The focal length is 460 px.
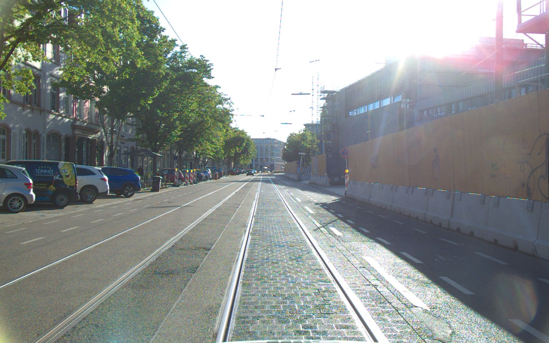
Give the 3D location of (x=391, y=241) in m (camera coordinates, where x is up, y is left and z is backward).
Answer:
(-1.53, -2.46, -10.15)

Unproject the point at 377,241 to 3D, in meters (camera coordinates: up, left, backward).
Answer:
(-1.51, -2.16, -10.14)

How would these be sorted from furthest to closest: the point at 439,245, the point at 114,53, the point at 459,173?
1. the point at 114,53
2. the point at 459,173
3. the point at 439,245

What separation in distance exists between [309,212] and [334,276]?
10.7m

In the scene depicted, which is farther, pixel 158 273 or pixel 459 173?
pixel 459 173

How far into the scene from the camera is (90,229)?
38.5ft

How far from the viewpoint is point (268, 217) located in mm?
15070

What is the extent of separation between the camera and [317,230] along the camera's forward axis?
38.1ft

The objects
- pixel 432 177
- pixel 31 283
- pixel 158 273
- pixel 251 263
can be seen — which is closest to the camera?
pixel 31 283

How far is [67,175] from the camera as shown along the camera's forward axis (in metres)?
18.8

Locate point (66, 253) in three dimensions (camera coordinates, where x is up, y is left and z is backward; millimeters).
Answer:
(-1448, 3832, -8314)

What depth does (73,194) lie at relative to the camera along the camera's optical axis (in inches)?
748

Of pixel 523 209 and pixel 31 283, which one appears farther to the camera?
pixel 523 209

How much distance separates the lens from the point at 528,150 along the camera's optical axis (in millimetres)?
9243

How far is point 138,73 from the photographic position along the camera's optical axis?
28.0 metres

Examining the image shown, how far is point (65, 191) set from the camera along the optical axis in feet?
62.3

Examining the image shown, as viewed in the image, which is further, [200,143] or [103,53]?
[200,143]

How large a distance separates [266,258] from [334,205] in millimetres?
13544

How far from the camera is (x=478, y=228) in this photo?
11121mm

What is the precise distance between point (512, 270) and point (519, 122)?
3.45 metres

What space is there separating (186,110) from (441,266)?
33831mm

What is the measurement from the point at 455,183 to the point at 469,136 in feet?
5.17

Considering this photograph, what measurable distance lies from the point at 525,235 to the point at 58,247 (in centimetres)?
921
